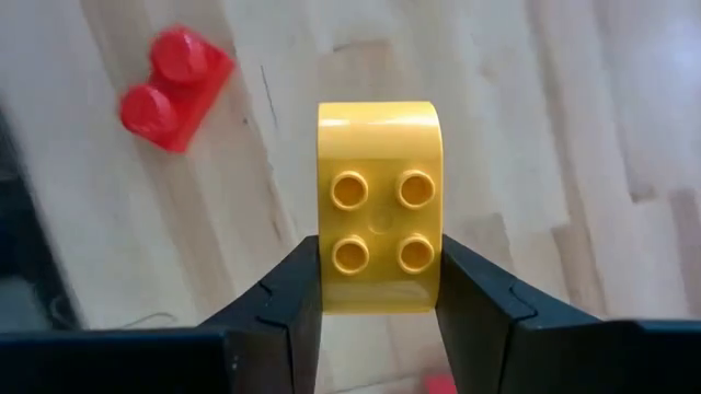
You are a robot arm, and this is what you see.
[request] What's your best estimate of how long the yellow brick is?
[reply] 5.6cm
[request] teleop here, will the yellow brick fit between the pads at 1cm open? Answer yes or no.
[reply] No
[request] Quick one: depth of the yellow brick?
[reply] 8.9cm
